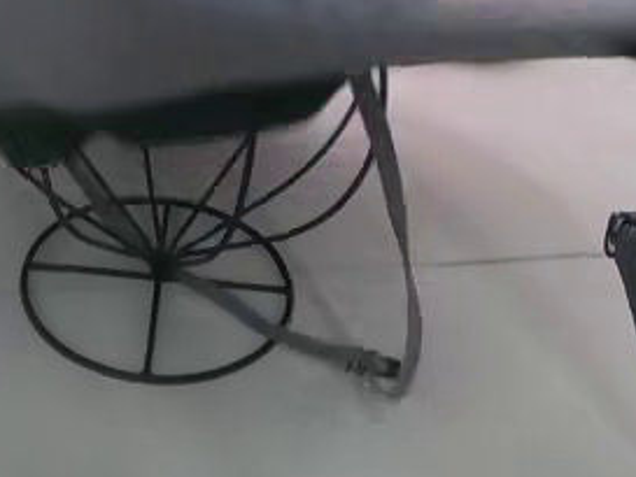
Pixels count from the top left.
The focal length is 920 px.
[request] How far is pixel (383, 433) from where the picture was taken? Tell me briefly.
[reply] Depth: 34.0 cm.
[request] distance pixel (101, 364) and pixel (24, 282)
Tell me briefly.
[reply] It comes to 5.6 cm.
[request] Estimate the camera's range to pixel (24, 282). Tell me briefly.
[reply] Approximately 37.2 cm.
